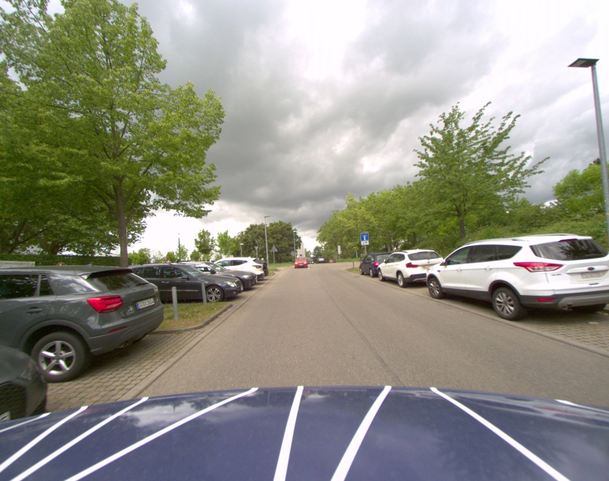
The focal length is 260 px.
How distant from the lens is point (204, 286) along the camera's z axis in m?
8.75

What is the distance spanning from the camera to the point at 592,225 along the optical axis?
8941 mm

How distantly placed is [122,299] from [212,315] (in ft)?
11.9

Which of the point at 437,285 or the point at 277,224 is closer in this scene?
the point at 437,285

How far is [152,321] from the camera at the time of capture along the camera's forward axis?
13.9ft

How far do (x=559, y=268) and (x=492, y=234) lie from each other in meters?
9.19

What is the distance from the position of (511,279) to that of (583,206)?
830cm

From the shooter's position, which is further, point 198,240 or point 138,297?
point 198,240

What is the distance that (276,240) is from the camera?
58.2 metres

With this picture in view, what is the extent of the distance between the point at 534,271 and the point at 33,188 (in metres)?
9.54

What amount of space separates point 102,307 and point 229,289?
220 inches

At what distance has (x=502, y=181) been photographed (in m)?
14.1

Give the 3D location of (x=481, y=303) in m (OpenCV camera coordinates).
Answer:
(4.08, 1.46, 5.94)

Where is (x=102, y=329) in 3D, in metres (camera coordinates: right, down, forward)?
(-2.69, 1.18, 3.33)

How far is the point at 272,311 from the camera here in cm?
795

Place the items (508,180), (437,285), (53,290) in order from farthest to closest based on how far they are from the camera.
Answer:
(508,180)
(437,285)
(53,290)

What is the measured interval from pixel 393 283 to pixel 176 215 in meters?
10.3

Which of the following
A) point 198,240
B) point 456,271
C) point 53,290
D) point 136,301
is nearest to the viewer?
point 53,290

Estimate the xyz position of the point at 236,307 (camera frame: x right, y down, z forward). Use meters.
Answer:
(-2.34, 2.28, 8.65)

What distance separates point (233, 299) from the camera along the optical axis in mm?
9053

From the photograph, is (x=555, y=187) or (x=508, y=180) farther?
(x=555, y=187)

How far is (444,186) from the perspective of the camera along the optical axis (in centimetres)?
1798

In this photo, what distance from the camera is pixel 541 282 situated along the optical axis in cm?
465
